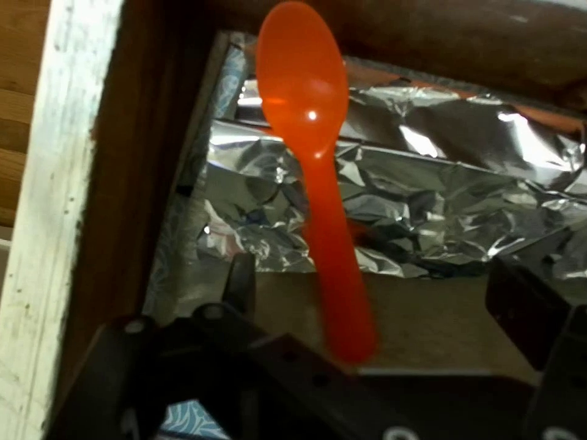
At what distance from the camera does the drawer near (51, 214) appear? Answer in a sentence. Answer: It's 5.2 in away.
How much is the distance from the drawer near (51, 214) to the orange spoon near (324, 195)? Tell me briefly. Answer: roughly 3.8 in
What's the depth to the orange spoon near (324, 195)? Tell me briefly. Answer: 7.1 in.
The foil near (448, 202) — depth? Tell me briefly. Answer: Estimated at 7.4 in.
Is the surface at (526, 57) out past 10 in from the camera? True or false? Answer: False.
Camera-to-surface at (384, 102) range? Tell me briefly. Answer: About 7.9 in.
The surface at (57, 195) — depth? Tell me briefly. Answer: Estimated at 5.2 in.
